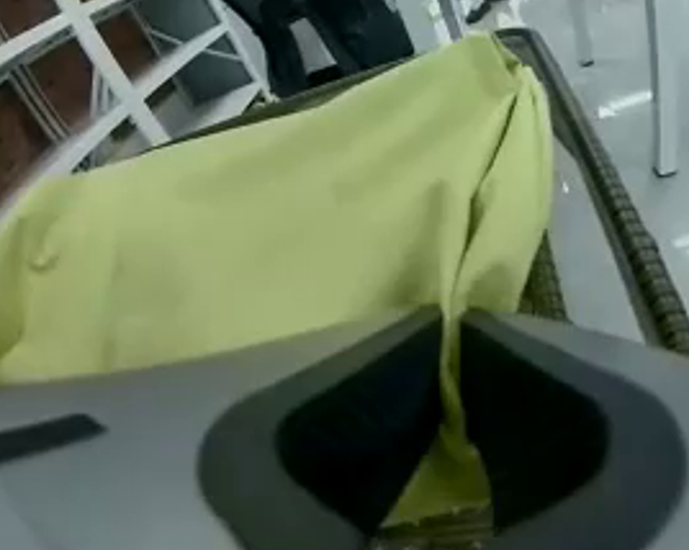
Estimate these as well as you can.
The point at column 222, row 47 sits 221 cm from the camera.
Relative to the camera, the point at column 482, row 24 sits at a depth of 185 cm.
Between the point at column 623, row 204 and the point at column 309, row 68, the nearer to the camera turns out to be the point at column 623, row 204.
